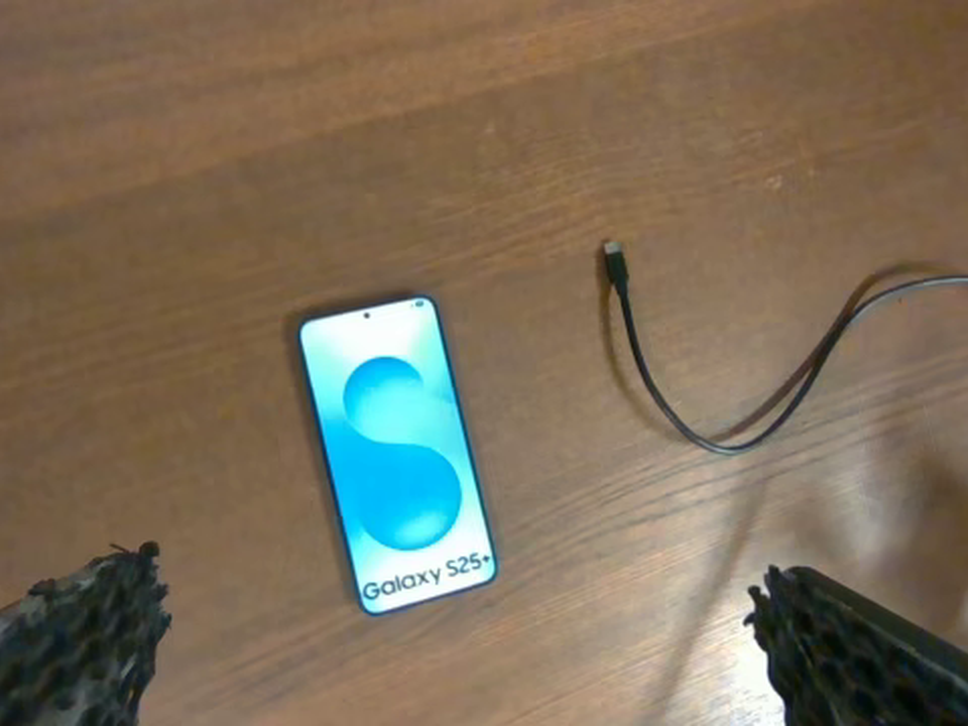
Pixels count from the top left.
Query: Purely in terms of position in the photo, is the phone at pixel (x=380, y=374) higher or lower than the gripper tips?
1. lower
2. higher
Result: 2
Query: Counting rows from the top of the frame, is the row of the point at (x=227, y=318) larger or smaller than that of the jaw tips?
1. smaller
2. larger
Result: 1
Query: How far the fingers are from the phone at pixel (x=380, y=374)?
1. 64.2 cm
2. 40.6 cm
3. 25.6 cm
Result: 3
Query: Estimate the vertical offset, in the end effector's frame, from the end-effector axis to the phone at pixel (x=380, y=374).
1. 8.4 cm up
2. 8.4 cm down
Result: 2
